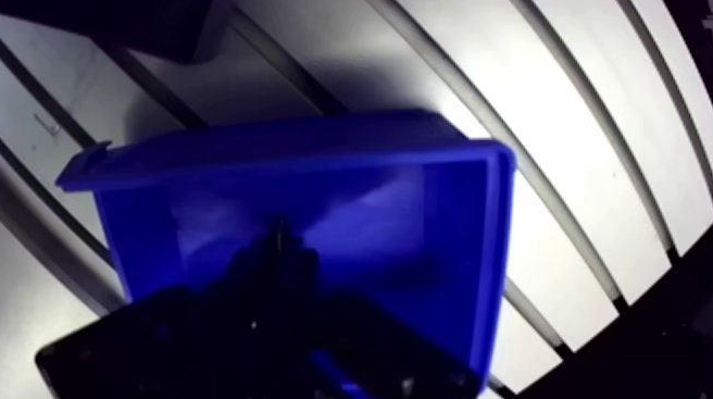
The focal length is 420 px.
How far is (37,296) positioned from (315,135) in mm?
225

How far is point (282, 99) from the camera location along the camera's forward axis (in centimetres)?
18.2

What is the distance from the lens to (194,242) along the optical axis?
0.206 metres

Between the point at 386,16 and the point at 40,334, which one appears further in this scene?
the point at 40,334

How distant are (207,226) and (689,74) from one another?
0.280 meters

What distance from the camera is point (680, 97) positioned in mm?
181

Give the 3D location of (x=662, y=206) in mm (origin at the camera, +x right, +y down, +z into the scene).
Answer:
(185, 2, 203)

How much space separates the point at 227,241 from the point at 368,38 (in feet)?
0.396

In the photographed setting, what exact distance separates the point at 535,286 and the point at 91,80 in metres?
0.265

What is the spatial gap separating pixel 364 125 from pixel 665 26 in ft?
0.578

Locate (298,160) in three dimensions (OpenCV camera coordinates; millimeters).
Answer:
(-16, -11, 114)

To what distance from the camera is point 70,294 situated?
208 millimetres

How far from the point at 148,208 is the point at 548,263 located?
8.40 inches

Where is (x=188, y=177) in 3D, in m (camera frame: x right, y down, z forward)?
(-0.049, -0.007, 0.115)

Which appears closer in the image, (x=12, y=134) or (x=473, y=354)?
(x=473, y=354)

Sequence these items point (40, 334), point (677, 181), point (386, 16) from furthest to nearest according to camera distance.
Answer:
point (40, 334)
point (677, 181)
point (386, 16)

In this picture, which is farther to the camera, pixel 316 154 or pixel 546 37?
pixel 546 37

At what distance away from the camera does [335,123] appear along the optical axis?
161 millimetres

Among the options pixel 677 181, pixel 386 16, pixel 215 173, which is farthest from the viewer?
pixel 677 181

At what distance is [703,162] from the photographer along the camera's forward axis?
199 mm

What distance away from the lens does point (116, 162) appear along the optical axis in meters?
0.134

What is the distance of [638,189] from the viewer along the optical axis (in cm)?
20.6

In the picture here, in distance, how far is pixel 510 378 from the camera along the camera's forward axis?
0.248 m
